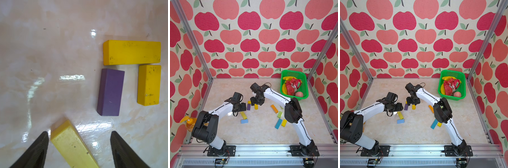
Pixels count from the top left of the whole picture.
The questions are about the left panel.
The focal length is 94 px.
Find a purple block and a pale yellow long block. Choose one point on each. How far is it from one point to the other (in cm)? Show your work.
Purple block: pixel (110, 92), depth ≈ 12.6 cm
Pale yellow long block: pixel (74, 145), depth ≈ 11.9 cm
Difference across the image ≈ 7.8 cm
Depth difference = 12.6 - 11.9 = 0.7 cm
Straight-line distance = sqrt(difference across the image^2 + depth difference^2) = sqrt(7.8^2 + 0.7^2) = 7.8 cm
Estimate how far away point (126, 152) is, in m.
0.07
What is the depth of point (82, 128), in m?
0.14
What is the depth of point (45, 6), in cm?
10.9
